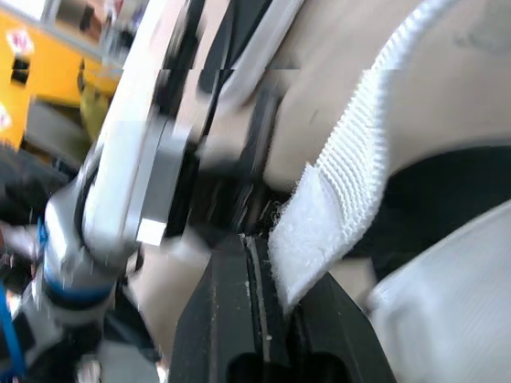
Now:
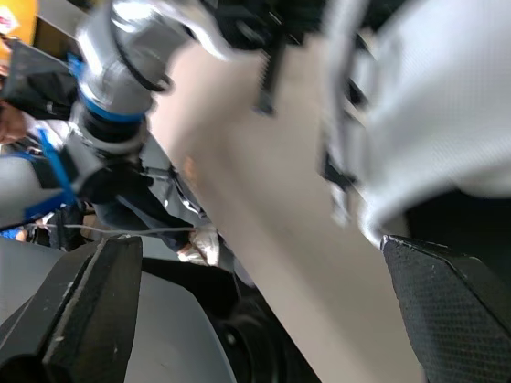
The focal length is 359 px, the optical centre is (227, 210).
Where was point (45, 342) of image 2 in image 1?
on the gripper
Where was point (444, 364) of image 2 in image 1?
on the gripper
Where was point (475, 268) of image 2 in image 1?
on the gripper
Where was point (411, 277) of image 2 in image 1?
on the gripper
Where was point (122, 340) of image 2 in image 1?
on the gripper
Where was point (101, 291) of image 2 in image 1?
on the gripper
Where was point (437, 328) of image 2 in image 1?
on the gripper
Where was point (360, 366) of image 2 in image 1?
out of view
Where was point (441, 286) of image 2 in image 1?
on the gripper
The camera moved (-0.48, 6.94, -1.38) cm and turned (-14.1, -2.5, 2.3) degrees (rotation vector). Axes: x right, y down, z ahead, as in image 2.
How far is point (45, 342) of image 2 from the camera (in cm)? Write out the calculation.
In image 1: it moves with the camera, so can't triangulate
Depth ≈ 5.8 cm
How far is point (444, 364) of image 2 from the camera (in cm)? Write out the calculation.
In image 1: it moves with the camera, so can't triangulate
Depth ≈ 7.4 cm
